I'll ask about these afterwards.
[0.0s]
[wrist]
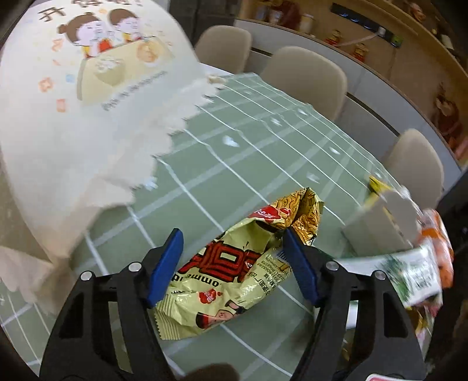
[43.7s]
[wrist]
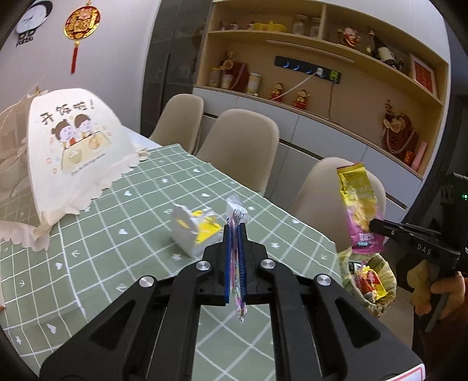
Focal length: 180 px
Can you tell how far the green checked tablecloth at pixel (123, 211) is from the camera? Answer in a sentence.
In camera coordinates, the green checked tablecloth at pixel (123, 211) has a depth of 29.8 centimetres.
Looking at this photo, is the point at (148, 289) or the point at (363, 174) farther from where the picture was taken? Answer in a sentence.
Looking at the point at (148, 289) and the point at (363, 174), the one further back is the point at (363, 174).
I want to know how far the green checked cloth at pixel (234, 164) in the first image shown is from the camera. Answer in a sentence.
The green checked cloth at pixel (234, 164) in the first image shown sits 18.5 centimetres from the camera.
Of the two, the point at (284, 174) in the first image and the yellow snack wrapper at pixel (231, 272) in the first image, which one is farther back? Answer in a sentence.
Comparing the yellow snack wrapper at pixel (231, 272) in the first image and the point at (284, 174) in the first image, the more distant object is the point at (284, 174) in the first image.
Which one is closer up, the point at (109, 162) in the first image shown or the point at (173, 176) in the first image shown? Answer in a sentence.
For the point at (109, 162) in the first image shown versus the point at (173, 176) in the first image shown, closer to the camera is the point at (109, 162) in the first image shown.
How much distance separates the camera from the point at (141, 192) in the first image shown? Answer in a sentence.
Judging by eye, the point at (141, 192) in the first image shown is 14.2 centimetres from the camera.
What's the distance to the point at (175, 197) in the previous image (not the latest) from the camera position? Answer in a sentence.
The point at (175, 197) in the previous image (not the latest) lies at roughly 14.7 centimetres from the camera.
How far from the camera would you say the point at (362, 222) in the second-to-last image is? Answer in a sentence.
The camera's distance to the point at (362, 222) in the second-to-last image comes out to 14.2 centimetres.
